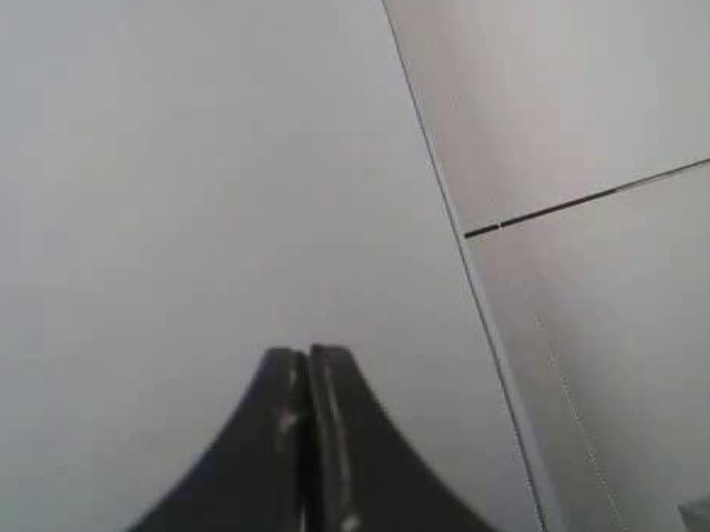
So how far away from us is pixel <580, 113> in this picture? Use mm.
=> about 1042 millimetres
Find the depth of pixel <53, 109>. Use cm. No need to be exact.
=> about 71 centimetres
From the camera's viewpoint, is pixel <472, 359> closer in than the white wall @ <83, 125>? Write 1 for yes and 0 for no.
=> 0
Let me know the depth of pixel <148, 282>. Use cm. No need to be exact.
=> about 74 centimetres
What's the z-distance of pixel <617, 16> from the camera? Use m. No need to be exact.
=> about 1.05 metres
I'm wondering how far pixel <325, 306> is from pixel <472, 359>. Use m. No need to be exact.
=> about 0.19 metres
